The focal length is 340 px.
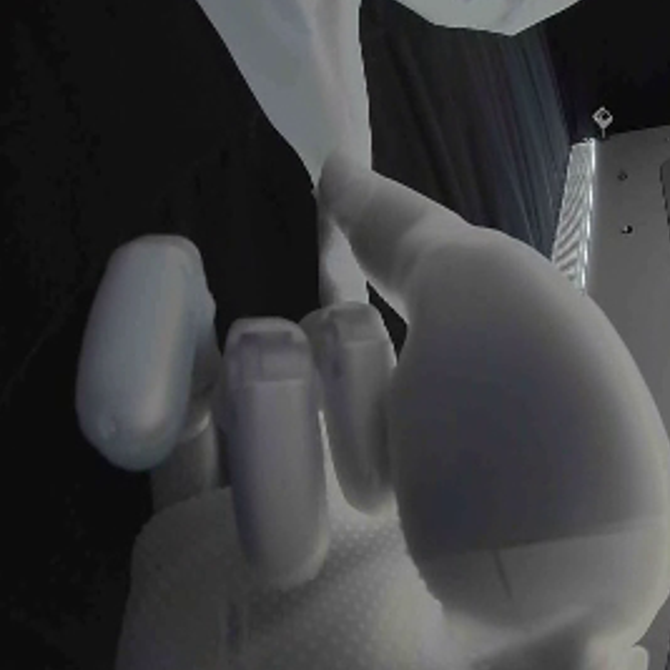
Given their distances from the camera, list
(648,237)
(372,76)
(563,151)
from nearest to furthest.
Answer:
(372,76) < (648,237) < (563,151)

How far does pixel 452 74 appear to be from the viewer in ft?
2.913

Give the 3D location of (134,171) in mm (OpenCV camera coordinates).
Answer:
(-290, -171, 417)

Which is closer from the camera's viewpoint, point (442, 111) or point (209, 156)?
point (209, 156)

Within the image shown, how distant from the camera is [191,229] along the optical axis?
0.479m

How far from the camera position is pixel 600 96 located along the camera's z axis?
1.807 metres

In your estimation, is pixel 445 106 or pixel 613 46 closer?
pixel 445 106

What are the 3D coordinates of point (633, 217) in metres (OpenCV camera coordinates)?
(1.804, -0.550, 1.465)

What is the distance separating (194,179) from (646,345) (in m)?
1.754

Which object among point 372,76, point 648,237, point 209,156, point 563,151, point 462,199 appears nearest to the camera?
point 209,156

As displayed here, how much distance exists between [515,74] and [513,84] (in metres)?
0.090

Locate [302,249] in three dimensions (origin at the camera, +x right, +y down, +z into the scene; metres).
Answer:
(-0.061, -0.123, 0.610)

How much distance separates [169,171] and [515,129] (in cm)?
144.8

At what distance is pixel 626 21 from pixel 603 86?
48.2cm

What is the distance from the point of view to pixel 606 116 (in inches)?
73.76

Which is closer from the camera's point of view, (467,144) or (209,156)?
(209,156)

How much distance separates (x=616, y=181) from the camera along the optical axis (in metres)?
1.693

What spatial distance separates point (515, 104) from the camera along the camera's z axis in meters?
1.259

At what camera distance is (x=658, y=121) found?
160.7cm

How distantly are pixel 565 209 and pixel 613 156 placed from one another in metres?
0.687

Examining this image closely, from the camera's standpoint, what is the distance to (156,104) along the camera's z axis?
1.383 feet

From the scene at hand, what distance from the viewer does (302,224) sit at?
0.605m

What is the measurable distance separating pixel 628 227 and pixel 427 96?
164.2 centimetres
